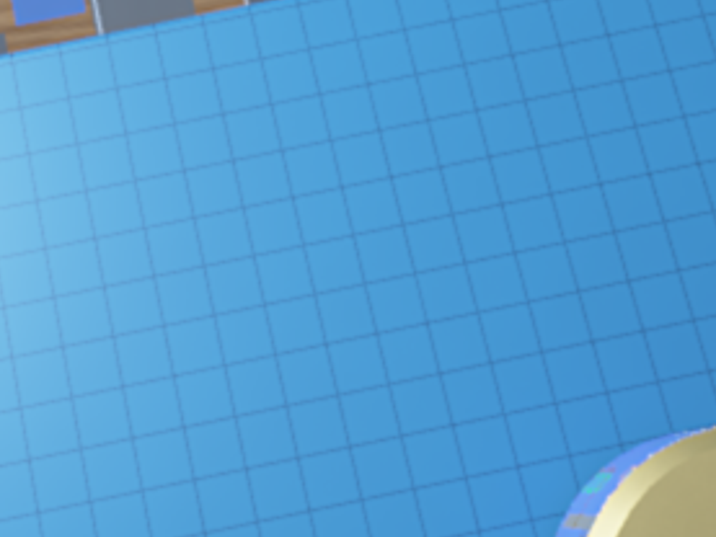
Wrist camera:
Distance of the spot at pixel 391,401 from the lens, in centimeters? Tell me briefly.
Somewhere near 28.9 cm.

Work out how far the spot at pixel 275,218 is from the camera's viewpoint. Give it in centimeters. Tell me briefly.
29.6 cm from the camera.

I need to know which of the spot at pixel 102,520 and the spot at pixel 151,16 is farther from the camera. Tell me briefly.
Probably the spot at pixel 151,16.

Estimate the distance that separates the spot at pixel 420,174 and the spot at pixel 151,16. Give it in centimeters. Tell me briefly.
About 94.2 cm.

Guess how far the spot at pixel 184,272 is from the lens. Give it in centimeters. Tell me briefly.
Somewhere near 29.1 cm.

